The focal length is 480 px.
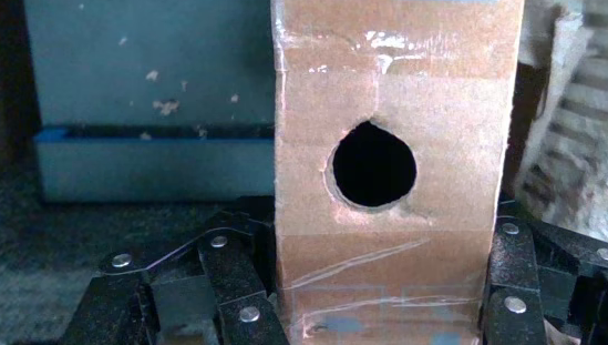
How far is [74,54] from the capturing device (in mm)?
355

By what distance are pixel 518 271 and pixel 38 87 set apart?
0.363m

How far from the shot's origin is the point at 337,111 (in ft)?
0.329

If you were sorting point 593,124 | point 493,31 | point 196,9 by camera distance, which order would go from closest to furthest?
point 493,31
point 593,124
point 196,9

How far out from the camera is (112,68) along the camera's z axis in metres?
0.357

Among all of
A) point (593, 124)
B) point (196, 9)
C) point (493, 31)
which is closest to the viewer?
point (493, 31)

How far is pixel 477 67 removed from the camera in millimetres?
95

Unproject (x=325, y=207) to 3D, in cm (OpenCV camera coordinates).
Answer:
(0.5, 0.8, 10.8)

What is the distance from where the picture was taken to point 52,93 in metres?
0.363

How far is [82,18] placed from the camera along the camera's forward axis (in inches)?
13.70

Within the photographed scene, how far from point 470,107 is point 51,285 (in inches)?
10.75

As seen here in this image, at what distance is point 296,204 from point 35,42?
12.79 inches

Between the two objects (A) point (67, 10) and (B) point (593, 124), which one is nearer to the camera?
(B) point (593, 124)

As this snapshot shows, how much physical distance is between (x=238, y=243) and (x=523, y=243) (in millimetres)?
67

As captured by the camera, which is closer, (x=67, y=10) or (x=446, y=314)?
(x=446, y=314)

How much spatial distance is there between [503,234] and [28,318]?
288mm

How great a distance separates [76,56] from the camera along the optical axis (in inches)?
13.98

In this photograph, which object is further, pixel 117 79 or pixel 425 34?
pixel 117 79

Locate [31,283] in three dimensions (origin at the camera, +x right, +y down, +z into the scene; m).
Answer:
(-0.153, 0.063, 0.289)

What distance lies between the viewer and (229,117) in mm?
369

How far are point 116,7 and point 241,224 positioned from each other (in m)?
0.278

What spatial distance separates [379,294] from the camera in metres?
0.114

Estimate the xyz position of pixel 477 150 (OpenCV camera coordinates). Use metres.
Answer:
(0.037, -0.005, 0.100)
